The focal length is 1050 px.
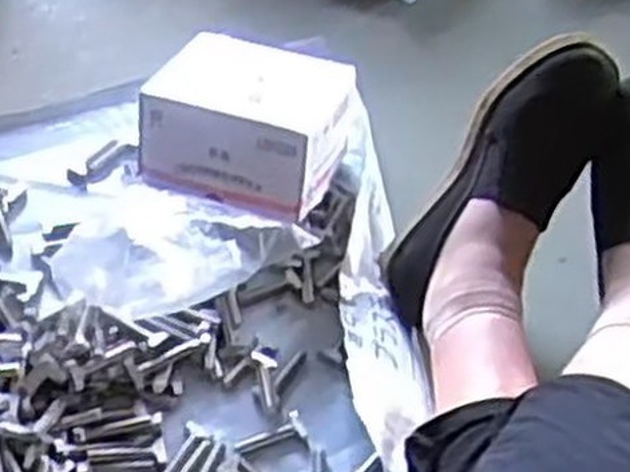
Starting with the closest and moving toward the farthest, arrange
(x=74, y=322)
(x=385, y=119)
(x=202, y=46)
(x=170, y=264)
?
(x=170, y=264) → (x=74, y=322) → (x=202, y=46) → (x=385, y=119)

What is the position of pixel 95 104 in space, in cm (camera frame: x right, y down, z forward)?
(-20.4, -12.2, 96.5)

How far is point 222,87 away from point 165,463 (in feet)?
1.003

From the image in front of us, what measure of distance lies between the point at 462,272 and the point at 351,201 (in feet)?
0.583

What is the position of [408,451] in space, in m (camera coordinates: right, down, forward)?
(0.057, 0.133, 0.651)

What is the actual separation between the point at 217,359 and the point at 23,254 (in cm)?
18.8

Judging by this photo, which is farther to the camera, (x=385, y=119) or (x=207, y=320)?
(x=385, y=119)

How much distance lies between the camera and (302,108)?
2.790 ft

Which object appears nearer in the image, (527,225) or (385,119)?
(527,225)

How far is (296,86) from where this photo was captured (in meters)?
0.873

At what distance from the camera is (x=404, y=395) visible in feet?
2.430

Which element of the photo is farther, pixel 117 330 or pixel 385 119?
pixel 385 119

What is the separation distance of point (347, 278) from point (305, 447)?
0.156 meters

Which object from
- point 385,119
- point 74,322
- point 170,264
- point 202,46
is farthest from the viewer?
point 385,119

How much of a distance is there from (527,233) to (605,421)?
0.684ft

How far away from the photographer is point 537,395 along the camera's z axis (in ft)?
2.041

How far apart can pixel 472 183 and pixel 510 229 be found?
44 mm

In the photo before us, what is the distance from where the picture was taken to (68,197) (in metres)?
0.896

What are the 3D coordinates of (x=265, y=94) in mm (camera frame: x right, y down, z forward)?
(-41, -116, 856)

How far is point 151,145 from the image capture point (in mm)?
853

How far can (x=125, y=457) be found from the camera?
72.5cm

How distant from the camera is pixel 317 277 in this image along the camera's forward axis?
86.2 centimetres

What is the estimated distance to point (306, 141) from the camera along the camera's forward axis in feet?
2.655
